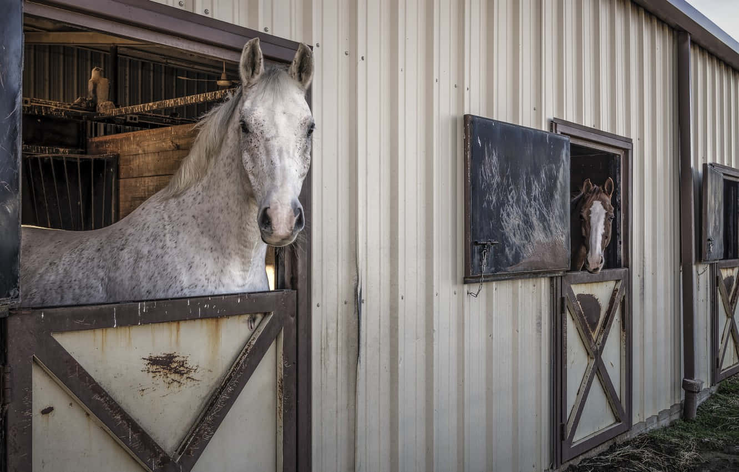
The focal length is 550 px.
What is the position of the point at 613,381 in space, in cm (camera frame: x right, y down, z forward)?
(187, 112, 423)

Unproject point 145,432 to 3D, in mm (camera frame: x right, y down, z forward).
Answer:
(-709, 621, 1743)

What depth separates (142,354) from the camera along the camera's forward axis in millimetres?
1761

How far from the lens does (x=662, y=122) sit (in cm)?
499

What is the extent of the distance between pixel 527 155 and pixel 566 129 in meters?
0.62

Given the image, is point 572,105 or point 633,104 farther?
point 633,104

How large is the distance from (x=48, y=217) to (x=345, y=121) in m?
2.76

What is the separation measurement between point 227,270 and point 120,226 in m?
0.55

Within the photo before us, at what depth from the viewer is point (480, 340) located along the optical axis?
3.12m

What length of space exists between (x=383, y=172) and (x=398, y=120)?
0.27m

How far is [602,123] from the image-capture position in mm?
4195

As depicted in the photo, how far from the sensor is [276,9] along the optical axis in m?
2.17

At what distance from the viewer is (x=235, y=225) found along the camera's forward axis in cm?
207

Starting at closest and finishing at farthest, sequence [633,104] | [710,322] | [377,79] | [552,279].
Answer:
[377,79] < [552,279] < [633,104] < [710,322]

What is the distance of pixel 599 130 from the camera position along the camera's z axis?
13.4 feet

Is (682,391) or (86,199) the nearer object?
(86,199)

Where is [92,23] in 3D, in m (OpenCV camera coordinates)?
(-0.85, -0.65, 1.68)

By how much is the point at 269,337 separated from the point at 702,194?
5.06 meters

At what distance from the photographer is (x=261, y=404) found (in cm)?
207

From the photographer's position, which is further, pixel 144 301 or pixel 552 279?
pixel 552 279

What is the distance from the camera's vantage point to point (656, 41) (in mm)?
4945

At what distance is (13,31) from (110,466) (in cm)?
127

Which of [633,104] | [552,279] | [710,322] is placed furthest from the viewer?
[710,322]
